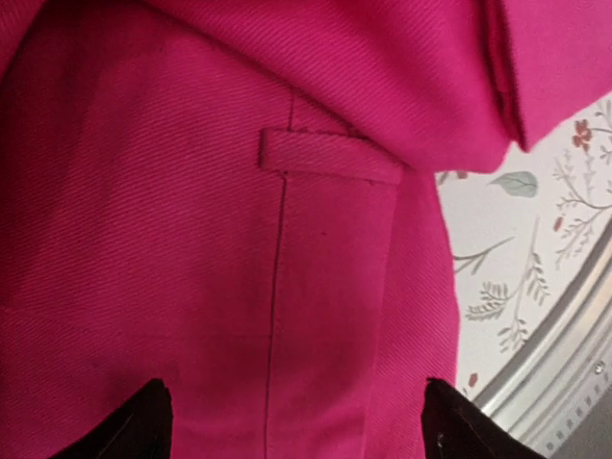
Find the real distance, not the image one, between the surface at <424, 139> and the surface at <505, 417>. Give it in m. Roughly 0.174 metres.
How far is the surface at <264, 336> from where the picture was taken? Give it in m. I'd say 0.110 metres.
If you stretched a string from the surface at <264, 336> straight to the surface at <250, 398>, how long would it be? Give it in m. Estimated: 0.025 metres.
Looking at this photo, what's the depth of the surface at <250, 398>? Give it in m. Around 0.113 metres.
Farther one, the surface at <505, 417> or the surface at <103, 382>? My answer is the surface at <505, 417>.
